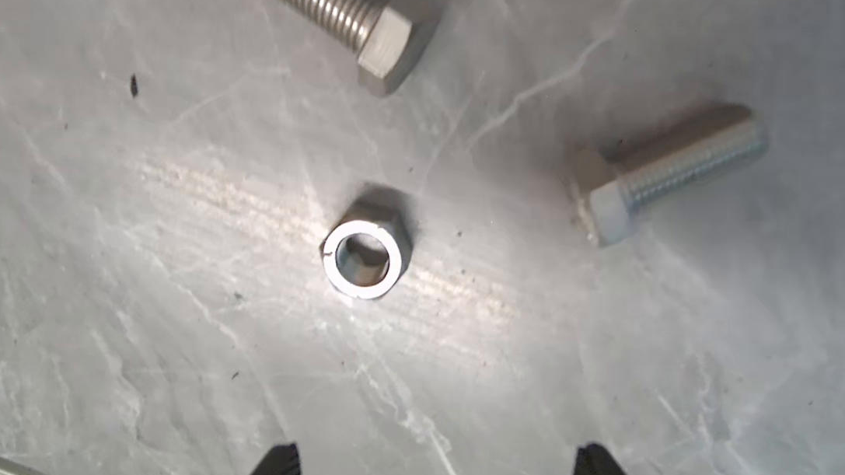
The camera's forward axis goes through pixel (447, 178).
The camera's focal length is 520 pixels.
vector from the fingertips to the silver nut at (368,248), camera axes (x forward, y left, z up), in mm? -> (69, 20, 29)
